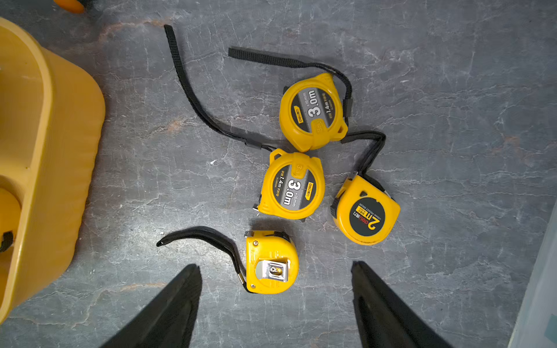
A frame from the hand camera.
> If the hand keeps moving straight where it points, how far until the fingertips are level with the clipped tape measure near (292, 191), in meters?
Approx. 0.093 m
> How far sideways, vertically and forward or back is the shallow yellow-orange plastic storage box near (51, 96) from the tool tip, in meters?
Left: 0.172 m / up: 0.067 m / forward: 0.092 m
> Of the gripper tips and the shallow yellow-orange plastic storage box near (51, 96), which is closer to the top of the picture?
The shallow yellow-orange plastic storage box near (51, 96)
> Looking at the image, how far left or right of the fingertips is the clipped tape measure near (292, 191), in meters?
Right: 0.016 m
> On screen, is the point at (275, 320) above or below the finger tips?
Below
